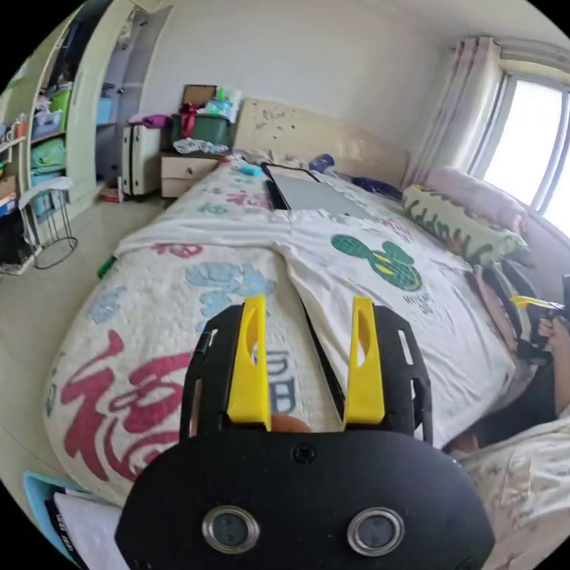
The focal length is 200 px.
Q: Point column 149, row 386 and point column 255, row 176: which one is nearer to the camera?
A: Weighing point column 149, row 386 against point column 255, row 176 for camera distance, the nearer is point column 149, row 386.
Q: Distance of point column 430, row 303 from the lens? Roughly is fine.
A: The z-distance from the camera to point column 430, row 303 is 0.6 meters.
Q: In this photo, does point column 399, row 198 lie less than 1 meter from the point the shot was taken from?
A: no
